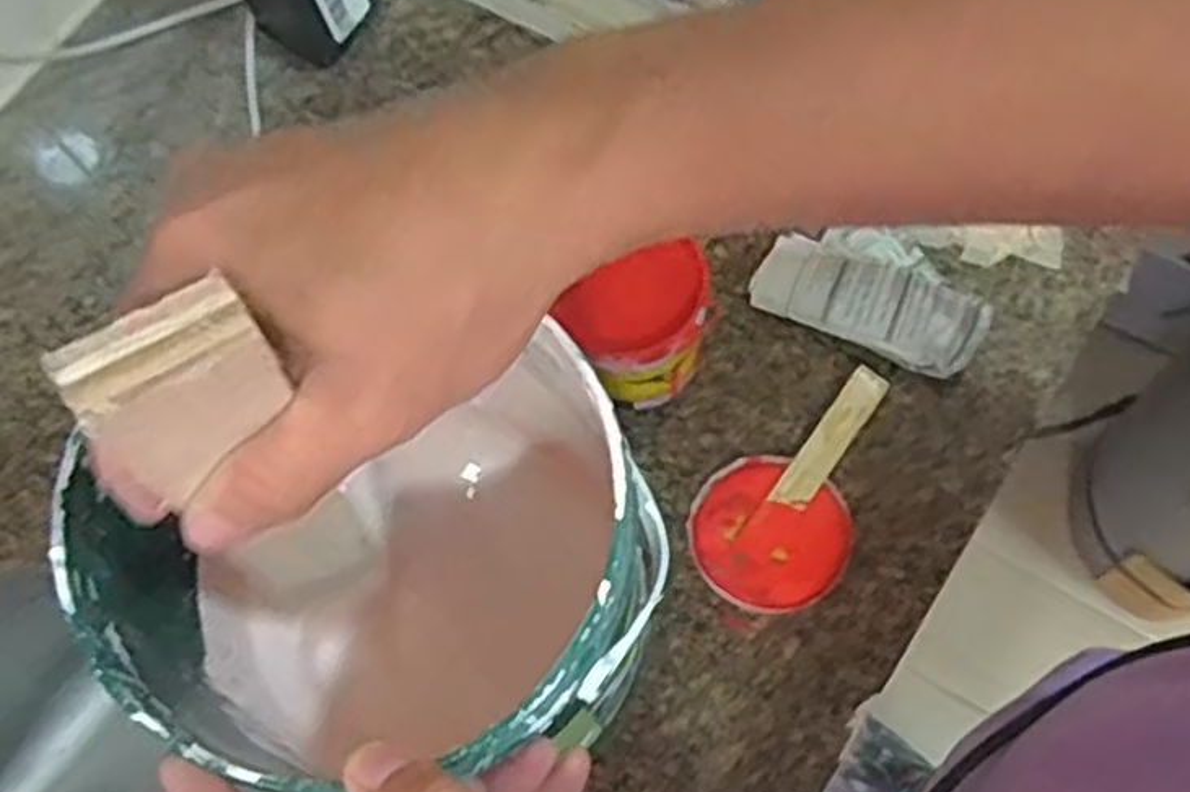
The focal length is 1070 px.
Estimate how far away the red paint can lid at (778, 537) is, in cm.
52.5
